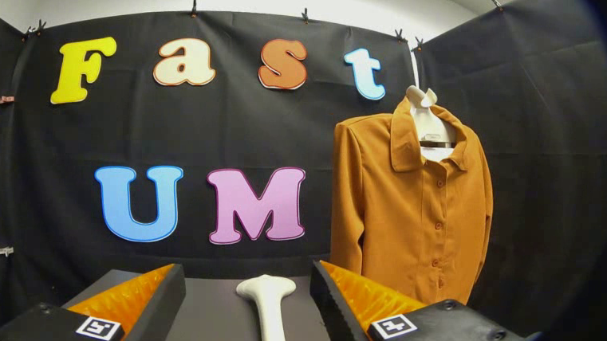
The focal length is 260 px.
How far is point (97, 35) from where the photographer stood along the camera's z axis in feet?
2.257

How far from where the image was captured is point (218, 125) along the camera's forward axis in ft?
2.863

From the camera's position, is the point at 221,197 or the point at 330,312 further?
the point at 221,197

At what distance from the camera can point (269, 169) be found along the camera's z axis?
921 millimetres

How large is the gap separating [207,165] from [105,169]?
379mm

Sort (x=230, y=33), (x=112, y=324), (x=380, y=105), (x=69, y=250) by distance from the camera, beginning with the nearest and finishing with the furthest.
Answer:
1. (x=112, y=324)
2. (x=69, y=250)
3. (x=230, y=33)
4. (x=380, y=105)

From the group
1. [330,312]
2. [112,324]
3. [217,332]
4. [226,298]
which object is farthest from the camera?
[226,298]

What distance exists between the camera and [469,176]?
0.501 metres

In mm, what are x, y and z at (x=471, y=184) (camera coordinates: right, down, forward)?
(382, 41, 499)

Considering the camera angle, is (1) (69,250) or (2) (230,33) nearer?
(1) (69,250)

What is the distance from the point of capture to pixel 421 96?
0.489 m

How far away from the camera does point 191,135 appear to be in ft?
2.755

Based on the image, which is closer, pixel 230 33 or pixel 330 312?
pixel 330 312

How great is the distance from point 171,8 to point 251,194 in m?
0.989

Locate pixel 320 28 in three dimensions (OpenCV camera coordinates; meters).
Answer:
(0.115, -0.764, 1.069)

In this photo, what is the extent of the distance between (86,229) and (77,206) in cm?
10.5

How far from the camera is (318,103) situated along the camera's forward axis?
102.2cm

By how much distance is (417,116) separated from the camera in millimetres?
494

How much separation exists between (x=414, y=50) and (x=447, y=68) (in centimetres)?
28.3

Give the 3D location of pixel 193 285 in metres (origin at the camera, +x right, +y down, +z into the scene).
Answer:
(-0.226, 0.297, 0.485)

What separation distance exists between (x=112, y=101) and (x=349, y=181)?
0.867 metres

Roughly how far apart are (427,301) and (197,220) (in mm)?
752

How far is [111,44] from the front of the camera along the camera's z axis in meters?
0.715
